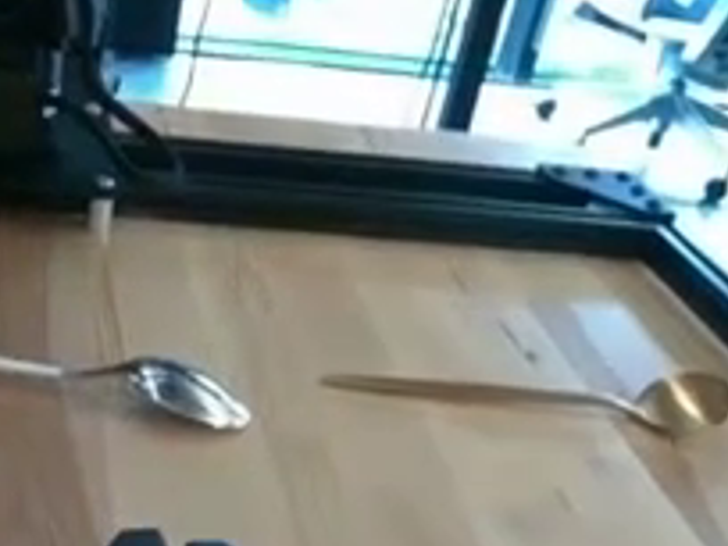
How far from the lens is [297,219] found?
2.111 ft

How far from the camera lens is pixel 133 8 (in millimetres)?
3378

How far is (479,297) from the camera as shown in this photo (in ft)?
2.02

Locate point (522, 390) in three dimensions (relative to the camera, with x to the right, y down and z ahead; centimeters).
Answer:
(6.7, 5.3, 53.9)

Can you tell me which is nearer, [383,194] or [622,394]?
[622,394]

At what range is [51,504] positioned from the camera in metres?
0.39

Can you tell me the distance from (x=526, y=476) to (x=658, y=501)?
2.03 inches

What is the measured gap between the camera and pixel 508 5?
283.6cm

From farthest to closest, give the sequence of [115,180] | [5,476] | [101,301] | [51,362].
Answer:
1. [115,180]
2. [101,301]
3. [51,362]
4. [5,476]

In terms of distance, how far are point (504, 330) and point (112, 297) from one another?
0.19 m

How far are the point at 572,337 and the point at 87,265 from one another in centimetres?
23.8

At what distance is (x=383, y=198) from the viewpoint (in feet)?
2.23

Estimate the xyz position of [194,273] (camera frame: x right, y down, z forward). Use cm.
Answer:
(-8.4, 0.0, 56.8)

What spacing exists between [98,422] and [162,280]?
132mm

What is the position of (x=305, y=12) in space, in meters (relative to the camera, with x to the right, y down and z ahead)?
(-0.191, -0.762, 3.548)

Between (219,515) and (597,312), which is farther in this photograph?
(597,312)

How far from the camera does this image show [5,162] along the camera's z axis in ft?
1.92

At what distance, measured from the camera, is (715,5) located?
353.3cm

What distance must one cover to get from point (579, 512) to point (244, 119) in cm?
38.4

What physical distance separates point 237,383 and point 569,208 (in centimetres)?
28.9

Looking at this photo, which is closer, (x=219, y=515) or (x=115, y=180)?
(x=219, y=515)

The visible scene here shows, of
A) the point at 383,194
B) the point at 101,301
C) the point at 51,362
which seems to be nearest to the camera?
the point at 51,362

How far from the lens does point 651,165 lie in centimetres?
356.2
